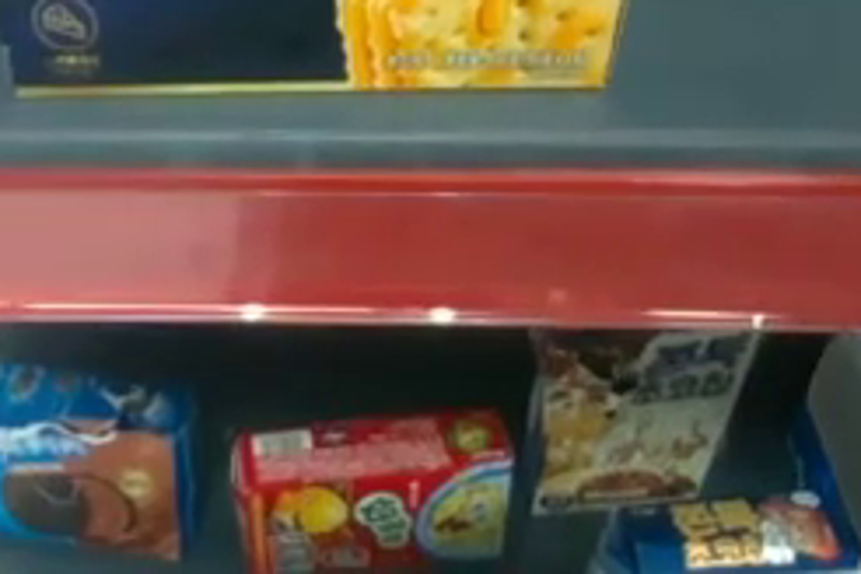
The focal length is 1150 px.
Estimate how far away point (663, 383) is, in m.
0.588
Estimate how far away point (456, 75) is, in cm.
28.5
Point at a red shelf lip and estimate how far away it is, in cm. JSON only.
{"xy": [110, 243], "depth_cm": 28.4}
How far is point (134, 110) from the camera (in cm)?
28.4
